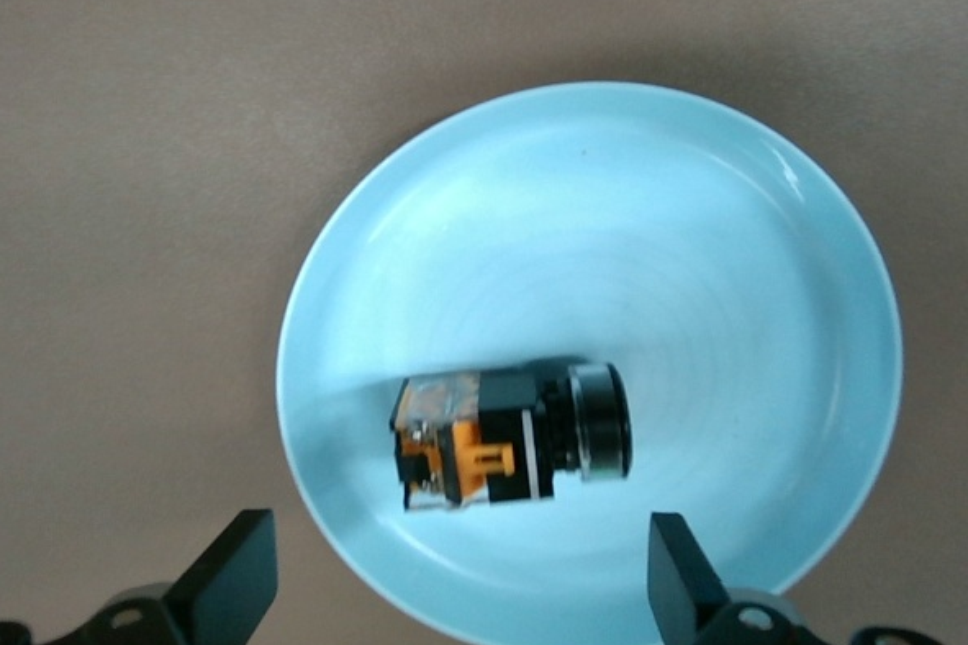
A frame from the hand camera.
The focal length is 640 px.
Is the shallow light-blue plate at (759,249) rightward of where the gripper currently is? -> yes
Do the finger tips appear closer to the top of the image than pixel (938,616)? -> Yes.
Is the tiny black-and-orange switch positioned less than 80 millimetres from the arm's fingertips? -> yes
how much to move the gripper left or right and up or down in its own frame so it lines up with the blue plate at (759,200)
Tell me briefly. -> Move 85 millimetres right and 91 millimetres up.
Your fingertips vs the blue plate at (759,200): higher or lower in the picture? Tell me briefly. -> The fingertips are lower in the picture.
